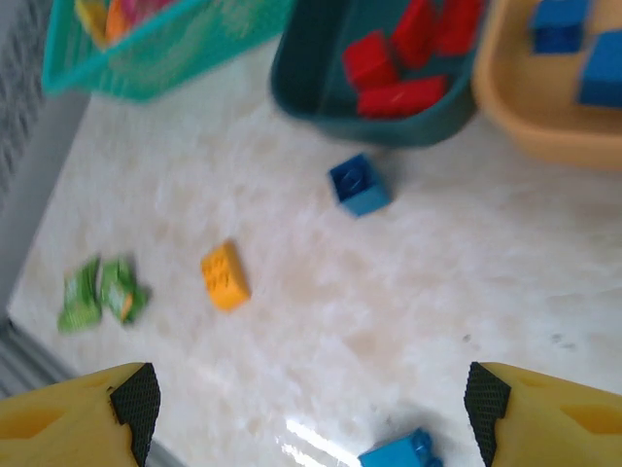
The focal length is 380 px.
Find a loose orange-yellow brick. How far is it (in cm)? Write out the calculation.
Position in the image: (224, 276)
Edge pixels: (214, 249), (235, 309)
Size in the image = √((235 − 214)² + (309 − 249)²) = 64 px
Real size ≈ 6.0 cm
Distance = focal length × real size / size in the image = 380 × 6.0 / 64 = 35.6 cm
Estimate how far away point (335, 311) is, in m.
0.313
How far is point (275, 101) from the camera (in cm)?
30.6
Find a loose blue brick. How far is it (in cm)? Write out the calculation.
Position in the image: (359, 186)
Edge pixels: (345, 162), (372, 211)
Size in the image = √((372 − 345)² + (211 − 162)²) = 56 px
Real size ≈ 4.5 cm
Distance = focal length × real size / size in the image = 380 × 4.5 / 56 = 30.5 cm
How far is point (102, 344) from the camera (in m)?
0.443
